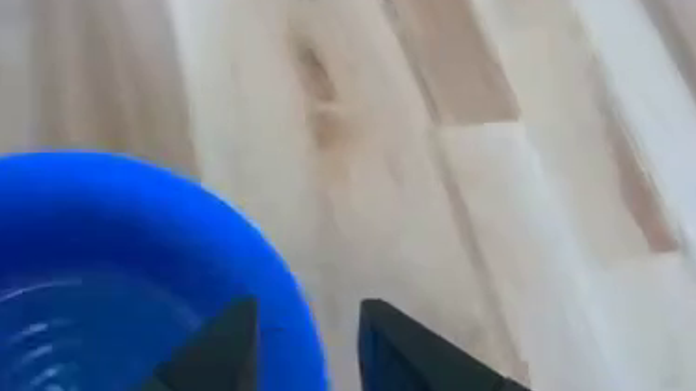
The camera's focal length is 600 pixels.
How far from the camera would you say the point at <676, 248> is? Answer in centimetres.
The camera is 23.6 cm from the point at <676, 248>.
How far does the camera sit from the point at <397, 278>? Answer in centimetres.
Depth: 19.9 cm.
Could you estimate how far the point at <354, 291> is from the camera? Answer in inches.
Roughly 7.6 in from the viewpoint.
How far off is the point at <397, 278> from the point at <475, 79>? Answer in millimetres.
approx 90 mm
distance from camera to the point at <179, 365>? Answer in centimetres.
About 7.2 cm.
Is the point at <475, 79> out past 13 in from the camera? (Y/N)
N
